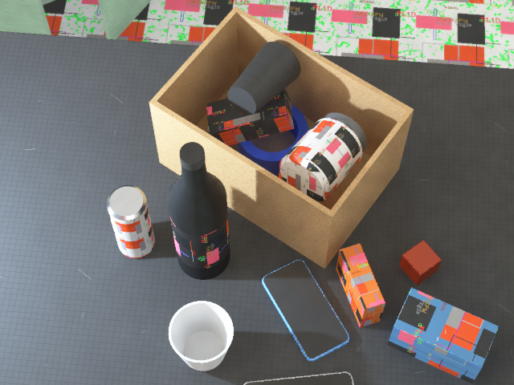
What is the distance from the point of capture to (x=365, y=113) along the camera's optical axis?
148.3 centimetres

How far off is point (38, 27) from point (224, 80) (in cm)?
93.3

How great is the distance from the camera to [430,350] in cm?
137.9

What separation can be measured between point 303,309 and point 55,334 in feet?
1.14

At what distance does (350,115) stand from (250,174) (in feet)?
0.68

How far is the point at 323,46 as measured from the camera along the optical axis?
2.63 meters

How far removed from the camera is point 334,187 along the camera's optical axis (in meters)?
1.41

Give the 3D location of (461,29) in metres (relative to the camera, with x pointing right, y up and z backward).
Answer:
(0.522, 0.417, -2.654)

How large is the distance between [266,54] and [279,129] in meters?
0.12

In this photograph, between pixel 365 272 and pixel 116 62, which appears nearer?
pixel 365 272

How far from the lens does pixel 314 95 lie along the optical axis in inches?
60.36

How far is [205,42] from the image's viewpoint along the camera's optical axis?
1463 mm

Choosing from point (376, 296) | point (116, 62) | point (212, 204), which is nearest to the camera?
point (212, 204)

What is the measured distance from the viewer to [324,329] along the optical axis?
143.8 cm

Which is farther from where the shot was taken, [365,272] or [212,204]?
[365,272]

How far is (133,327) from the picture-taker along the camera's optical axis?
144.8 cm

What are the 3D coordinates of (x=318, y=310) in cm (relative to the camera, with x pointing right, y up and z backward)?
(8.6, -16.4, -145.1)
